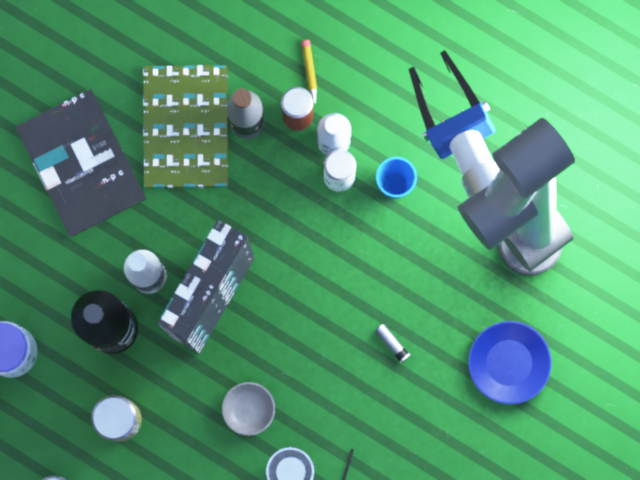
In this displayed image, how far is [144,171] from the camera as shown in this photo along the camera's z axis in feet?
11.794

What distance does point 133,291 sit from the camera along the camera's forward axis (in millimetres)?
3585

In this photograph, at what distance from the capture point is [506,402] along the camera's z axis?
3541mm

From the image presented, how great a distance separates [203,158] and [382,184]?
312 millimetres

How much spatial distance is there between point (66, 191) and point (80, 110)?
0.143 meters

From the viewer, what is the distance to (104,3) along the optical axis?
11.956 feet

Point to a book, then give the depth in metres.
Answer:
(185, 126), 3.604 metres

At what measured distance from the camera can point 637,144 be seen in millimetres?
3614

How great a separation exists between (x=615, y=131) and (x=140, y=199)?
2.722 feet

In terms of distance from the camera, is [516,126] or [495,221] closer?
[495,221]

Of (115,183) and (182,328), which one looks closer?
(182,328)

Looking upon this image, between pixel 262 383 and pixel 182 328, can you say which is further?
pixel 262 383

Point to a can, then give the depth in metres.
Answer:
[339, 170], 3.474 metres

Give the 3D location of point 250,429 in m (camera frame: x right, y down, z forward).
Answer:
(-0.118, 0.322, 3.546)

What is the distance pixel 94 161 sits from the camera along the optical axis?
3.600 m

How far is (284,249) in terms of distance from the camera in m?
3.593

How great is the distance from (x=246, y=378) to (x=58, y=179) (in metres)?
0.472

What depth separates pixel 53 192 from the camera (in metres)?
3.593

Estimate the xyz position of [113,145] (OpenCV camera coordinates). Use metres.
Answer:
(-0.356, -0.163, 3.603)
